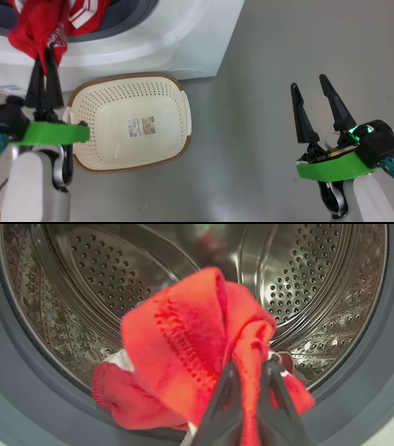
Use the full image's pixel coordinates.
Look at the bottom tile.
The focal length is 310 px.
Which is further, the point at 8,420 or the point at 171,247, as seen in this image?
the point at 171,247

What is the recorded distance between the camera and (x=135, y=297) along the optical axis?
0.574 metres

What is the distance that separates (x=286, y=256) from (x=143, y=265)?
0.775ft

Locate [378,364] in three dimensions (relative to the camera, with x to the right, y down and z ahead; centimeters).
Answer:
(13.7, 2.2, 21.6)

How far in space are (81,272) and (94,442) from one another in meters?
0.376

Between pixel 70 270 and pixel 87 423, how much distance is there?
361 mm

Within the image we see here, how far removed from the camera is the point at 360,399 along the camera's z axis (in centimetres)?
22.3

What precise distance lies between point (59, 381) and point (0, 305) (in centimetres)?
7.4

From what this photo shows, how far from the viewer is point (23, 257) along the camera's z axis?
0.471 meters

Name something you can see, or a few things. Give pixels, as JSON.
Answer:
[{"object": "clothes", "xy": [184, 346]}]

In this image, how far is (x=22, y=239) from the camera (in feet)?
1.556

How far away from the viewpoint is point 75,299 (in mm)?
566

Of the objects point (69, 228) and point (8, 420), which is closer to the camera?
point (8, 420)

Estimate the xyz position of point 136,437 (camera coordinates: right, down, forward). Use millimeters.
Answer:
(-49, 87, 278)

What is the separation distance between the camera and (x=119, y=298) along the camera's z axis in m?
0.579

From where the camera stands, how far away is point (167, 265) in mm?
537

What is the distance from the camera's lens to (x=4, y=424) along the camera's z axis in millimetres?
223
